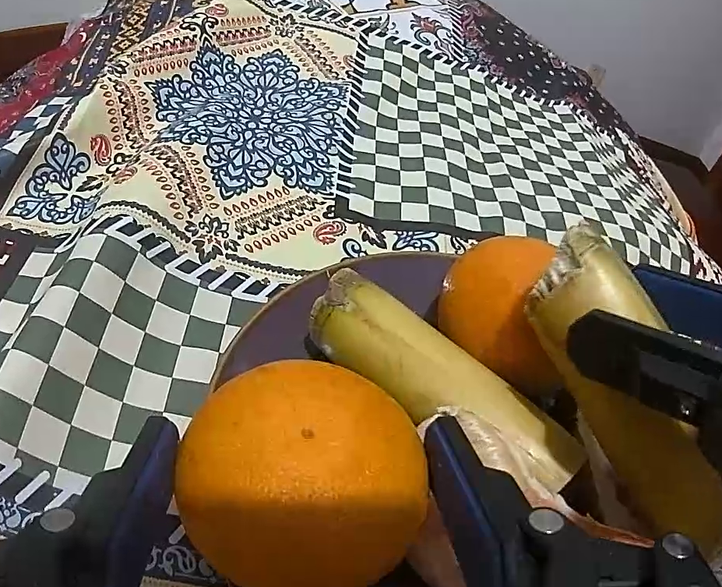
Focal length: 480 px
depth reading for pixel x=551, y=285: 12.9 centimeters
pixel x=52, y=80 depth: 29.7 centimeters
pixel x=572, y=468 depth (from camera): 12.9 centimeters
